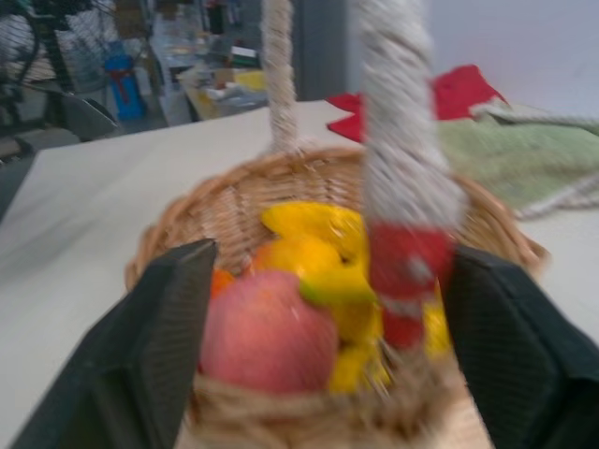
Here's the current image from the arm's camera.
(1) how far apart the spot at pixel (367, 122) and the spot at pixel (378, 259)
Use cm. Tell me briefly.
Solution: distance from the spot at pixel (367, 122) to the spot at pixel (378, 259) is roughly 3.2 centimeters
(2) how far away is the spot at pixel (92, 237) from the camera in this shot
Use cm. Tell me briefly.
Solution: The z-distance from the camera to the spot at pixel (92, 237) is 40.0 centimeters.
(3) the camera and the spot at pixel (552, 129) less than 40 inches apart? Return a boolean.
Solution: true
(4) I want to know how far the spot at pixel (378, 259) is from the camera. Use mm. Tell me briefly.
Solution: The camera sees the spot at pixel (378, 259) at a depth of 88 millimeters.
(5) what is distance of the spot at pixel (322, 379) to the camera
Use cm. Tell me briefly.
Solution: In this image, the depth of the spot at pixel (322, 379) is roughly 14.6 centimeters.
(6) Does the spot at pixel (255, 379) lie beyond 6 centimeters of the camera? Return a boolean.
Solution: true
